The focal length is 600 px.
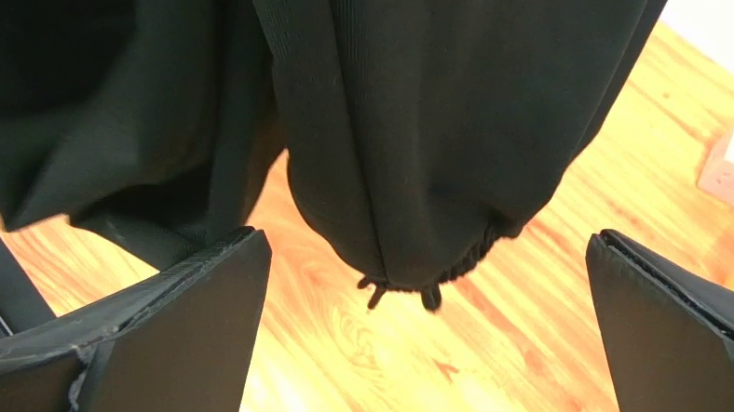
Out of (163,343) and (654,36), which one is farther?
(654,36)

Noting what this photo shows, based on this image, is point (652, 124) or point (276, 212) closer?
point (276, 212)

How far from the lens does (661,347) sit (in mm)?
97

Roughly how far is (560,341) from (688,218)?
0.20 meters

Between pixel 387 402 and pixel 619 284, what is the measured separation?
39.9 cm

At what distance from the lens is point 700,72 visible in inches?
26.43

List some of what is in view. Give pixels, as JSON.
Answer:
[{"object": "hem", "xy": [408, 274]}]

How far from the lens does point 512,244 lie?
0.56m

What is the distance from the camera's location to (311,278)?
53.4cm

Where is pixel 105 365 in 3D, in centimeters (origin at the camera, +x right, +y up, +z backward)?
(-3.3, -2.0, -8.1)

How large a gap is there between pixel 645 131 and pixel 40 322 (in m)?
0.60

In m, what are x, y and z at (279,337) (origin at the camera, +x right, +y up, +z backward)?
(-0.070, -0.107, -0.510)

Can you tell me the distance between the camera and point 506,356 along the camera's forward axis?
20.10 inches

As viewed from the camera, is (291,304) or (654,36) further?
(654,36)

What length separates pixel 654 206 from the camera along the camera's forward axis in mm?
585

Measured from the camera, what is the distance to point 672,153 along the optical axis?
61.5 centimetres

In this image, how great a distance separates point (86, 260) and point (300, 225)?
0.18 metres

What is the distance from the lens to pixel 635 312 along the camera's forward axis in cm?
11.0
